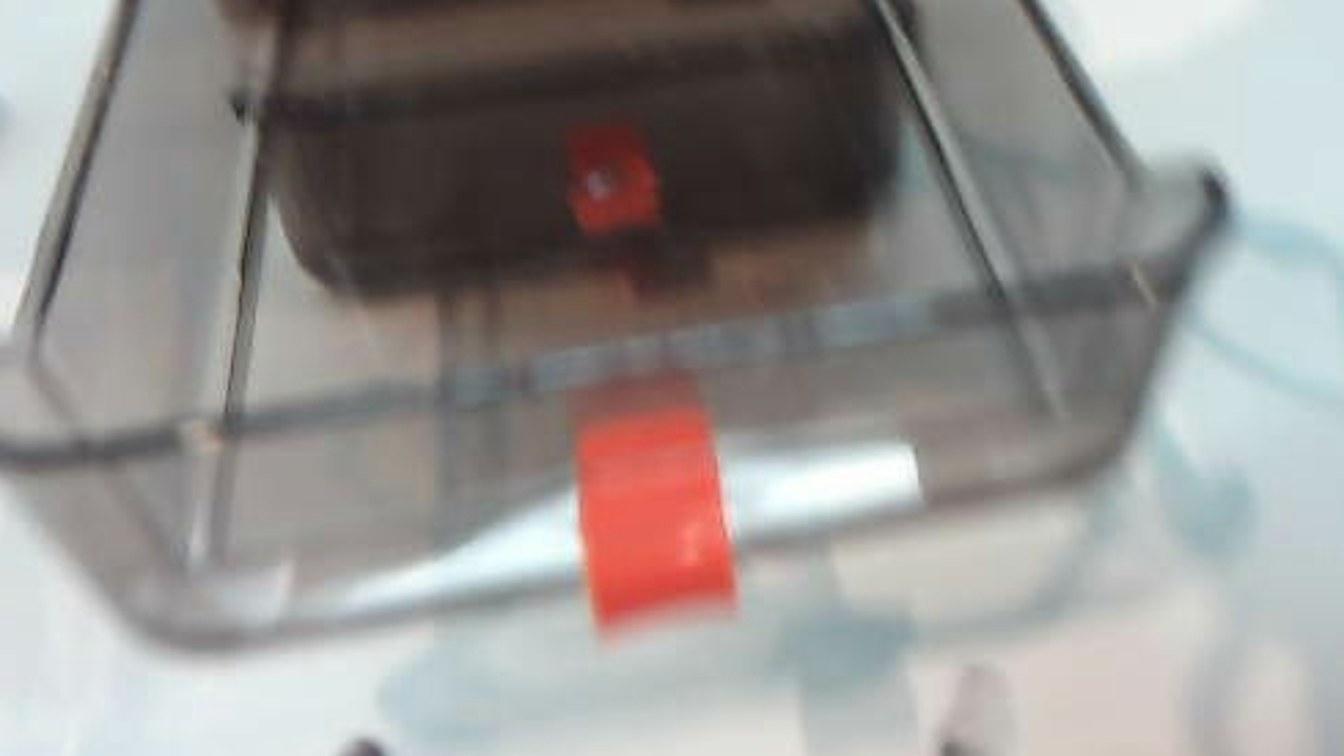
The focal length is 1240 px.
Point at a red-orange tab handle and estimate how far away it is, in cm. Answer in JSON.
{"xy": [655, 512], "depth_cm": 12.7}
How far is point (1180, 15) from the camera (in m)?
0.339
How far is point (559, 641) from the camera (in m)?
0.207
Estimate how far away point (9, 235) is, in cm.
28.5
